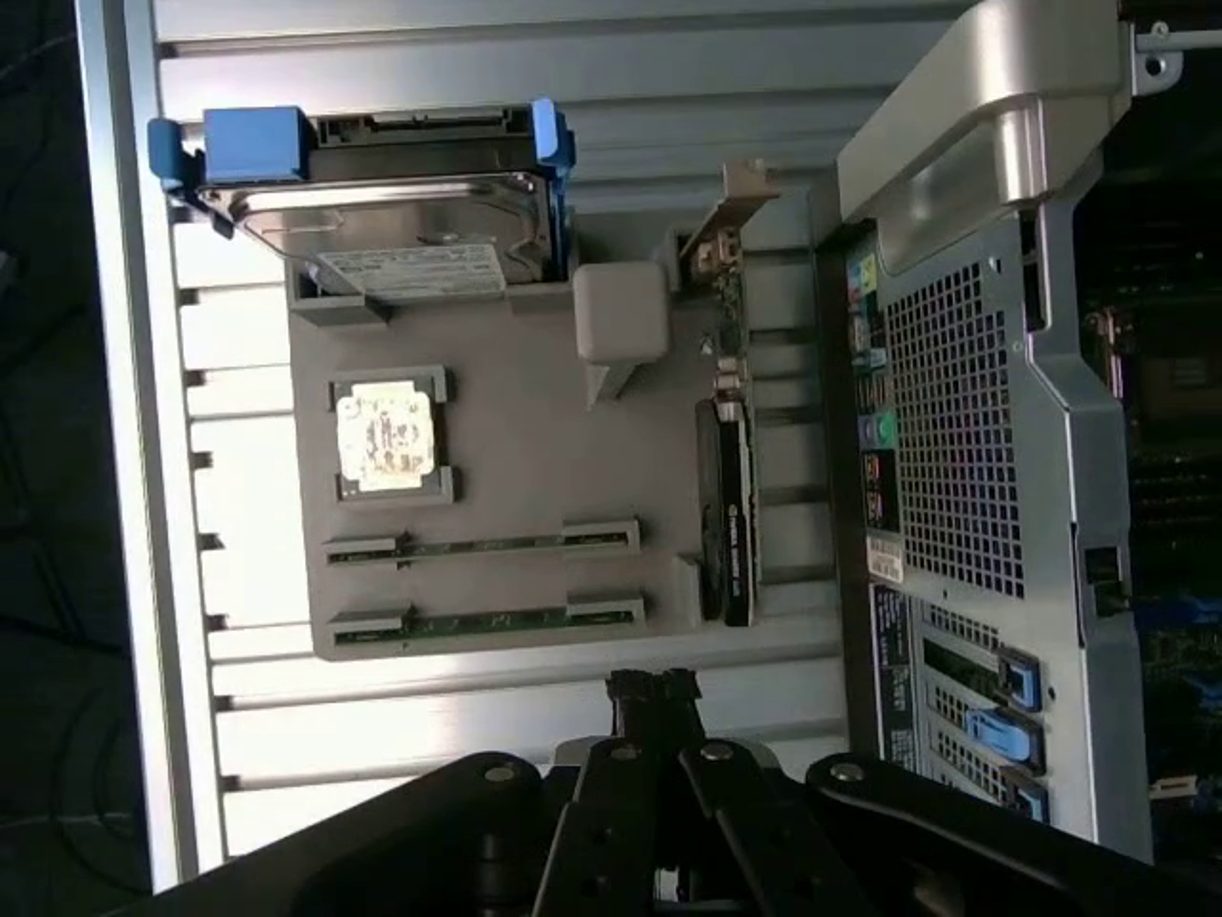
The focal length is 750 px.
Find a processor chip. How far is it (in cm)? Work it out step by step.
Pixel: (384, 428)
Endpoints: (383, 382), (388, 490)
Size in the image = √((388 - 383)² + (490 - 382)²) = 108 px
Actual size ≈ 5.0 cm
Distance = focal length × actual size / size in the image = 750 × 5.0 / 108 = 34.7 cm
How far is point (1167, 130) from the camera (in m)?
0.316
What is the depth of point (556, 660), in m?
0.371
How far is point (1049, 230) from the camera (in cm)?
22.6
